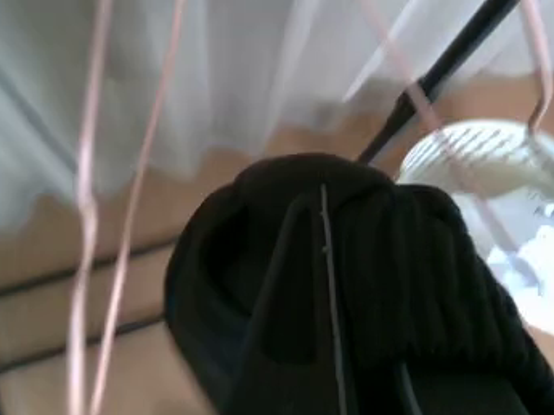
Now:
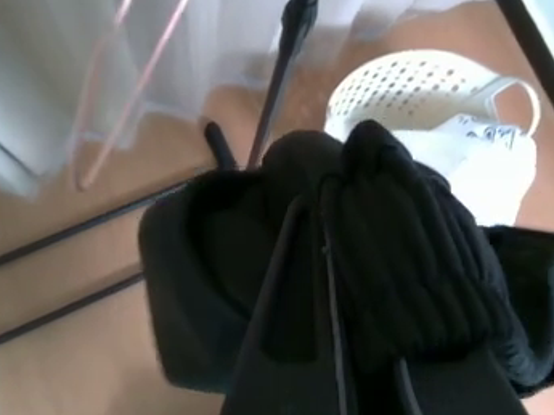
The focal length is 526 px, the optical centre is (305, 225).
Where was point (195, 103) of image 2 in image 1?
[260, 140]
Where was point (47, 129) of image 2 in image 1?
[119, 156]
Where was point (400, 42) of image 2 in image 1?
[473, 107]
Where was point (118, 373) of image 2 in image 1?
[152, 406]
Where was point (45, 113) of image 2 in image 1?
[121, 142]
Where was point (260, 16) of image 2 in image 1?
[339, 67]
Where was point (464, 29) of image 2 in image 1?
[538, 100]
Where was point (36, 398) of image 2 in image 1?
out of view
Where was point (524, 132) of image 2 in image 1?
out of view
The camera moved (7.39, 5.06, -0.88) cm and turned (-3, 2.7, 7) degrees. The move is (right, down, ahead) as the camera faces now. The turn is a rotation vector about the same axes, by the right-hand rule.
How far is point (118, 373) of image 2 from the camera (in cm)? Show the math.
Same point in image 1: (152, 406)
Lens distortion: small
Corrected for the turn = (152, 406) rotated by (3, -2.7, -7) degrees = (149, 397)
Disparity in x = 149 - 118 = 31 px
Pixels from centre = 149 - 305 = -156 px
Depth = (focal length · move right - pixels from centre · move ahead) / disparity = (526 · 7.39 - (-156) · (-0.88)) / 31 = (3887.14 - 137.28) / 31 = 3749.86 / 31 = 121.0 cm
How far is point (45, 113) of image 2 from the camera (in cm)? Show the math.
Same point in image 1: (121, 142)
Lens distortion: small
Corrected for the turn = (121, 142) rotated by (3, -2.7, -7) degrees = (80, 137)
Disparity in x = 80 - 45 = 35 px
Pixels from centre = 80 - 305 = -225 px
Depth = (focal length · move right - pixels from centre · move ahead) / disparity = (526 · 7.39 - (-225) · (-0.88)) / 35 = (3887.14 - 198) / 35 = 3689.14 / 35 = 105.4 cm
